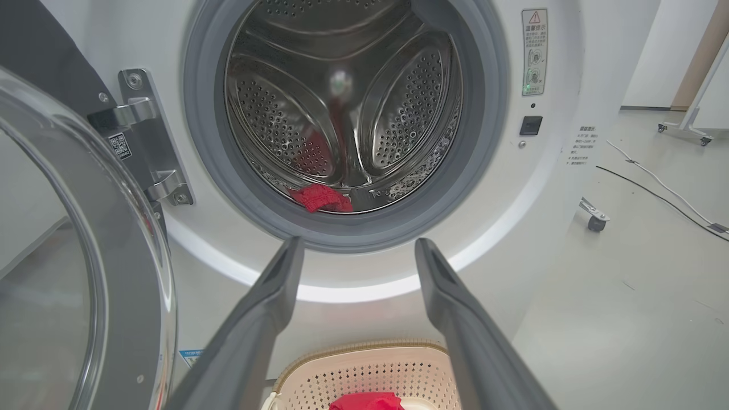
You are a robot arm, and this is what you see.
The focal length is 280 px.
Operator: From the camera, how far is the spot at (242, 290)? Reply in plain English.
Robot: About 34.5cm from the camera.
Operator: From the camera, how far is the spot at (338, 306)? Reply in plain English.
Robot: About 38.2cm from the camera.
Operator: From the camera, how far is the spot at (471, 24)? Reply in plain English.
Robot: About 23.6cm from the camera.
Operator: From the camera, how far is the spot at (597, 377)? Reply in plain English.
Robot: About 50.5cm from the camera.
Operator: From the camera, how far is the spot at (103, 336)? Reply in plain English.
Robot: About 18.3cm from the camera.
